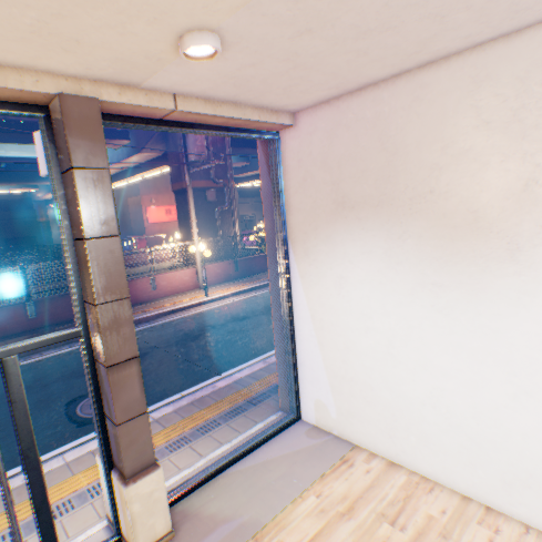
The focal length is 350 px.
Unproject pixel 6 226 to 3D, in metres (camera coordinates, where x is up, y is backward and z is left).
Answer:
(5.94, -45.49, 35.85)

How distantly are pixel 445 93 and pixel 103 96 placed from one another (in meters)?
3.05

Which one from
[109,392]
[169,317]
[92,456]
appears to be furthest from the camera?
[169,317]

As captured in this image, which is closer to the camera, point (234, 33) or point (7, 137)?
point (234, 33)

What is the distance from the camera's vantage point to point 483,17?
2675 mm

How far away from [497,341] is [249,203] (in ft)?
244

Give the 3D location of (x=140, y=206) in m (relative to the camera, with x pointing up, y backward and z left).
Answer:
(6.29, -34.22, 12.99)

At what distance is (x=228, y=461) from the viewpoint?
4.51 metres

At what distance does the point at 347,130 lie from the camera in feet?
13.7

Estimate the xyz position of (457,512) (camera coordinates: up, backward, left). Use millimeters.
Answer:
(-2480, -3728, -1889)

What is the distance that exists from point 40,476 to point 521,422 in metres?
4.39

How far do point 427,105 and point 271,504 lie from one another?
445cm

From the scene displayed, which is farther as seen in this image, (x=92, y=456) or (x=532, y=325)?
(x=92, y=456)

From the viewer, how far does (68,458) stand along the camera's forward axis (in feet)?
15.9

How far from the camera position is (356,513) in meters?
3.76

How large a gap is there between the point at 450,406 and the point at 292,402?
2364 mm

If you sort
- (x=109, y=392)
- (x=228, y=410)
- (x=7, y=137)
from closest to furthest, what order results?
(x=109, y=392) < (x=228, y=410) < (x=7, y=137)

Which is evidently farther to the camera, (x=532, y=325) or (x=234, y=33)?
(x=532, y=325)

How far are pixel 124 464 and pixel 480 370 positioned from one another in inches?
139

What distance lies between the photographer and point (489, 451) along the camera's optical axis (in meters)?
3.69

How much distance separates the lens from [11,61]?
2.39 meters

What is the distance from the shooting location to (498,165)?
10.6ft

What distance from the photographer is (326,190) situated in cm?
449
